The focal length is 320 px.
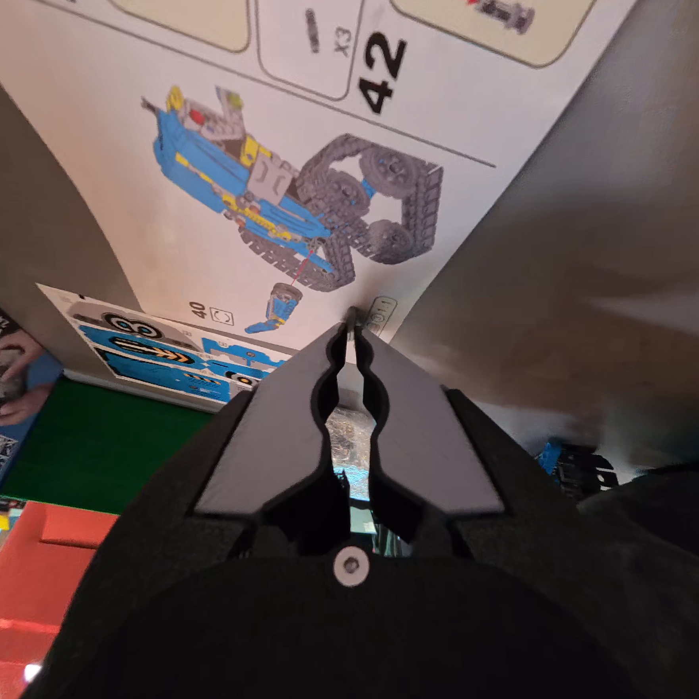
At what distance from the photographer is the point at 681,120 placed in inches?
2.90

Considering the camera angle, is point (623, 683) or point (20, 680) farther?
point (20, 680)

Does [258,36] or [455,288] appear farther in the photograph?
[455,288]

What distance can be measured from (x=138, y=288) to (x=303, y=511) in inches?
5.77

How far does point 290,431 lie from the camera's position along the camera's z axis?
0.266 feet

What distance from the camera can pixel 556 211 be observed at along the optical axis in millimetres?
96

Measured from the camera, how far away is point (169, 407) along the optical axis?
12.71 inches

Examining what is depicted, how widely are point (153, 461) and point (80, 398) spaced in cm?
9.2

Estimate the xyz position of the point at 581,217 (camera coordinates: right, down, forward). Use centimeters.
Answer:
(7.0, -3.9, 9.6)

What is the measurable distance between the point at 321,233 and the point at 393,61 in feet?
0.166

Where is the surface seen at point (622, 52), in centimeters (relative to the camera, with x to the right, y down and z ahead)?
(5.6, -6.0, 6.6)

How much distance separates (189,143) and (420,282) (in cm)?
8.2

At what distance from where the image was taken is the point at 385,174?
8.2 cm

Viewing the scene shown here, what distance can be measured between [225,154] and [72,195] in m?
0.076

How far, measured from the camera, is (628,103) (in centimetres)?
7.3

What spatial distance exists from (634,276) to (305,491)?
129mm

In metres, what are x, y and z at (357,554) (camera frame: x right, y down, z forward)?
(0.001, 0.034, 0.052)

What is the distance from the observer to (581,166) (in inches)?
3.34

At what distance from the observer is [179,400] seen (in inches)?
12.31

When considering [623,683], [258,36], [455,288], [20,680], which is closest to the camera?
[623,683]

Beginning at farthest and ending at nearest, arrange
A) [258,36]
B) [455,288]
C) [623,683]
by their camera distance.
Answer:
1. [455,288]
2. [258,36]
3. [623,683]

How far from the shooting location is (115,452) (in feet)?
0.935

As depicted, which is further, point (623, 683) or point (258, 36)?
point (258, 36)
